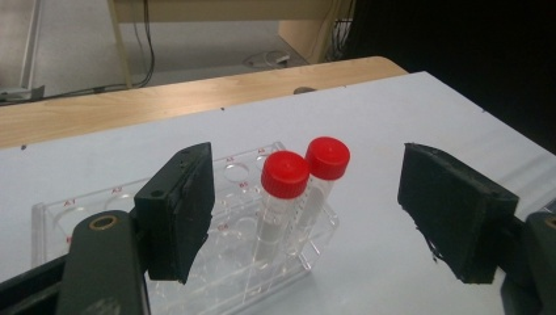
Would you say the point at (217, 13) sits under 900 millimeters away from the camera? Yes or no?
No.
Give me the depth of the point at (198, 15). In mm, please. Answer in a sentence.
The range from the camera to the point at (198, 15) is 1366 millimeters.
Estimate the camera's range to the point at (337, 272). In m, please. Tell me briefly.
The point at (337, 272) sits 0.229 meters from the camera.
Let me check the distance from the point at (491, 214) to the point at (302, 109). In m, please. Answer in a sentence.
The segment joining the point at (491, 214) and the point at (302, 109) has a length of 0.325 meters.
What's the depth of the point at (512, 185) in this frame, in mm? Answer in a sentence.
From the lens, the point at (512, 185) is about 338 millimeters away.
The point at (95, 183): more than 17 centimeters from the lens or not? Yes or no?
Yes.
